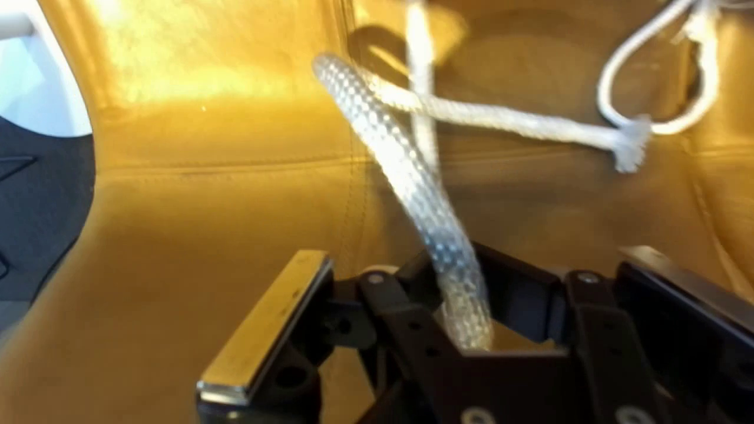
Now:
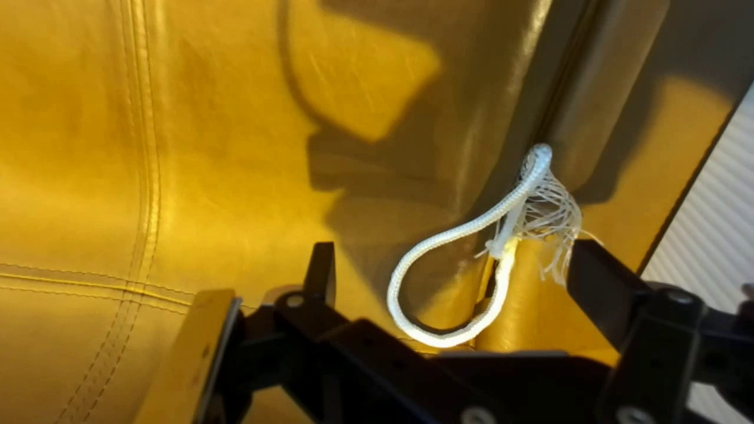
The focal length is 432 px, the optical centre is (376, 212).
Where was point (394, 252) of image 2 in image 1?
[588, 63]
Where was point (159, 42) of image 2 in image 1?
out of view
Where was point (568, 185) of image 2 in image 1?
out of view
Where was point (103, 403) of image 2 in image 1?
[368, 234]
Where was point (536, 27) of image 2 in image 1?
out of view
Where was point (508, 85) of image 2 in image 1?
out of view
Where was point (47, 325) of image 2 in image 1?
[303, 197]
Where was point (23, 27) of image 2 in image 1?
out of view
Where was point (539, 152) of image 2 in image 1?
out of view
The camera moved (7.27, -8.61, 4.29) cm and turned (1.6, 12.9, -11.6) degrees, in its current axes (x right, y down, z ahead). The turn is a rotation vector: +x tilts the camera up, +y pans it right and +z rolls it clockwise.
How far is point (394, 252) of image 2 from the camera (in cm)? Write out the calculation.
Match in image 1: (588, 63)
Lens distortion: small
With the camera's turn undone = (588, 63) rotated by (-1.6, -12.9, 11.6) degrees = (498, 120)
Parallax in y = 120 - 252 = -132 px
Pixels from centre = 120 - 212 = -92 px
Depth = (focal length × move down - pixels from centre × move ahead) / parallax = (432 × (-8.61) - (-92) × 4.29) / (-132) = (-3719.52 - (-394.68)) / (-132) = -3324.84 / (-132) = 25.2 cm
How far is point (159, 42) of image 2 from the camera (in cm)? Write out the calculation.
Match in image 1: out of view, so can't triangulate
Estimated depth ≈ 21.7 cm
